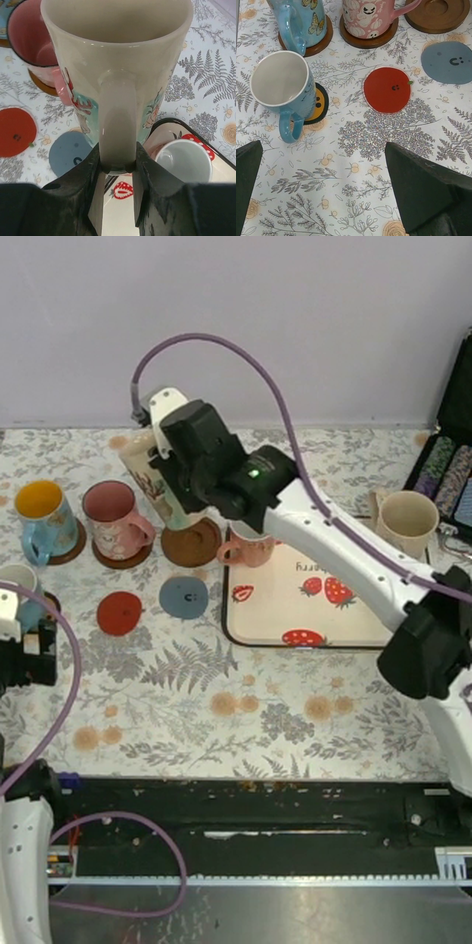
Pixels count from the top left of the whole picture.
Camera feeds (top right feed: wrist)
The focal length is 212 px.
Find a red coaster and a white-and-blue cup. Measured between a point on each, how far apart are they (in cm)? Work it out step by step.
Red coaster: at (387, 89), depth ≈ 35.5 cm
White-and-blue cup: at (283, 91), depth ≈ 34.6 cm
Offset in the image plane ≈ 17.3 cm
Depth offset = 35.5 − 34.6 = 0.9 cm
Total distance = √(offset in the image plane² + depth offset²) = √(17.3² + 0.9²) = 17.3 cm
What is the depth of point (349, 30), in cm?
37.8
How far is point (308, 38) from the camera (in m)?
0.374
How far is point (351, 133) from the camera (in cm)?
34.2
